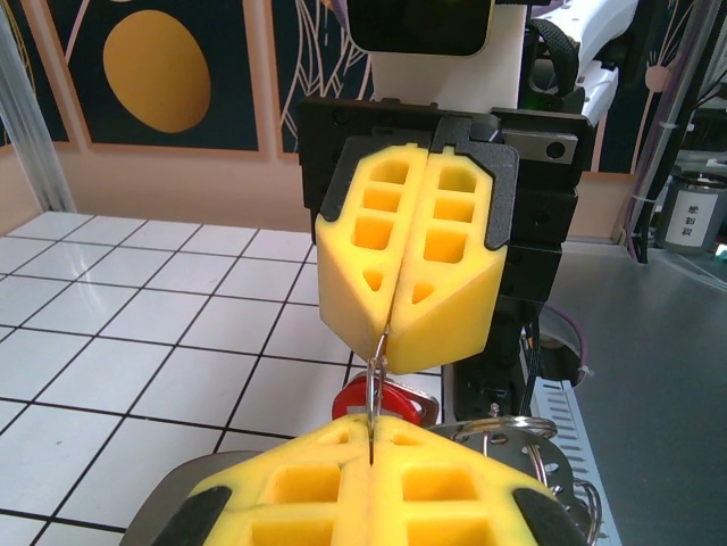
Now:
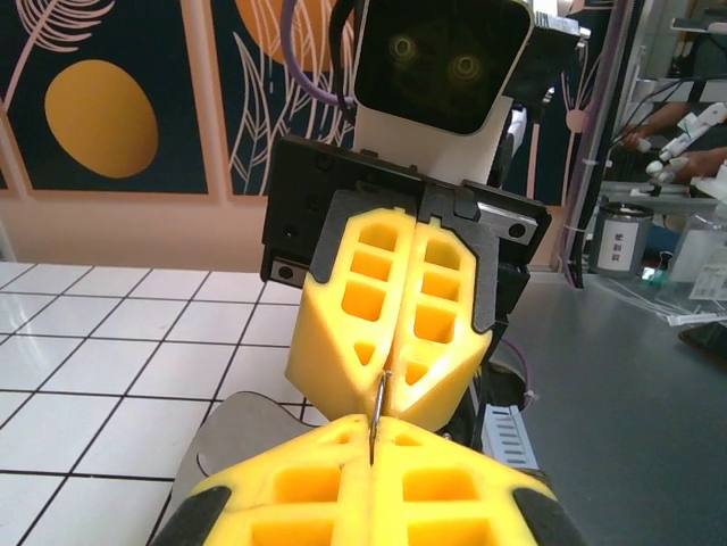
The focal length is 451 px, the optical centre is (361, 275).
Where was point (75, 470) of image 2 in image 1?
[131, 411]
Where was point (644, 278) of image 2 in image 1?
[718, 255]
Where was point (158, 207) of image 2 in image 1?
[209, 163]
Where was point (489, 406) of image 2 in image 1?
[539, 379]
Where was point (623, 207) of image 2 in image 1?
[700, 177]
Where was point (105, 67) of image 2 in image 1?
[160, 18]
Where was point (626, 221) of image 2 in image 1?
[703, 192]
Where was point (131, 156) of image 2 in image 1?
[184, 110]
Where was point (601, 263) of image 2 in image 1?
[669, 237]
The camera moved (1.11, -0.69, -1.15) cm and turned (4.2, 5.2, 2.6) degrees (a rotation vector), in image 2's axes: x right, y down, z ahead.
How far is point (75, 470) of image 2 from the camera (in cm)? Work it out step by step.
Match in image 1: (131, 411)
Lens distortion: small
Corrected for the turn = (131, 411) rotated by (-4.2, -5.2, -2.6) degrees = (77, 469)
Shift in x = 77 − 75 = 2 px, too small to triangulate
Depth ≈ 40.7 cm
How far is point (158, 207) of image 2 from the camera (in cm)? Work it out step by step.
Match in image 1: (209, 163)
Lens distortion: small
Corrected for the turn = (209, 163) rotated by (-4.2, -5.2, -2.6) degrees = (160, 202)
Shift in y = 202 − 207 = -5 px, too small to triangulate
Depth ≈ 77.0 cm
